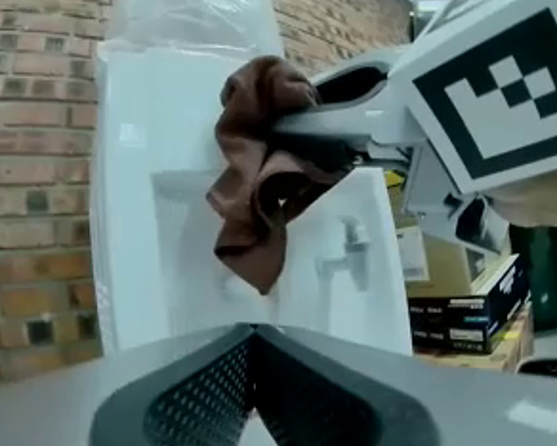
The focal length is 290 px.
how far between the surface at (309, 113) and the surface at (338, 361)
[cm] About 14.2 centimeters
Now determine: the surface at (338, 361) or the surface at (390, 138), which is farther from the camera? The surface at (390, 138)
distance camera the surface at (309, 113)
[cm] About 17.3 centimeters
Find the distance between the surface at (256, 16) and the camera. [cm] About 29.9 centimeters
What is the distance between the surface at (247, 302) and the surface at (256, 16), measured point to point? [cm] About 32.5 centimeters
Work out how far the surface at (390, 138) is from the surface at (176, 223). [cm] About 15.6 centimeters
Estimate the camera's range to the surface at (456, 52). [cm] About 7.6 centimeters
